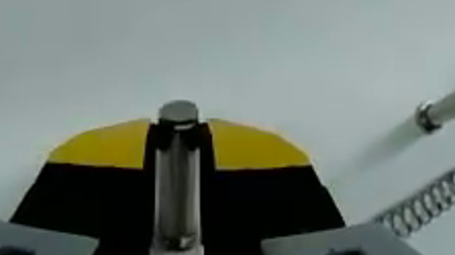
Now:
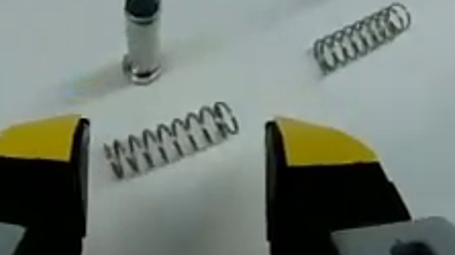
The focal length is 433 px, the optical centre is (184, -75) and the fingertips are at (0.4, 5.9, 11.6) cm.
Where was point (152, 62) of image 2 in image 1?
[184, 229]
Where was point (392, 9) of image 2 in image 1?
out of view
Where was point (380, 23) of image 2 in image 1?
[446, 190]
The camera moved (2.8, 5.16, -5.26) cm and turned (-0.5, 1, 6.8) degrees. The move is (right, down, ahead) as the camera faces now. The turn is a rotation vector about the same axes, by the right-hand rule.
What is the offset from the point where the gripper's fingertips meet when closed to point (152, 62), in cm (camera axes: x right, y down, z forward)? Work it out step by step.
Same point in image 1: (184, 229)
Lens distortion: too large to triangulate
Estimated depth ≈ 16.4 cm
Right of the camera ≈ -1.3 cm
Down from the camera ≈ 5.4 cm
Offset = (right, down, depth) − fingertips = (-1.3, 5.4, 16.4) − (0.4, 5.9, 11.6) = (-1.7, -0.5, 4.8) cm
Would the fingertips close on that exact spot? no
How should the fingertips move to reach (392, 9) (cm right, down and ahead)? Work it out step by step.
Same point in image 1: out of view, so can't triangulate
Estimated depth ≈ 20.2 cm
Right of the camera ≈ 10.7 cm
Down from the camera ≈ 4.3 cm
Offset = (right, down, depth) − fingertips = (10.7, 4.3, 20.2) − (0.4, 5.9, 11.6) = (10.3, -1.6, 8.6) cm
Would the fingertips close on that exact spot? no
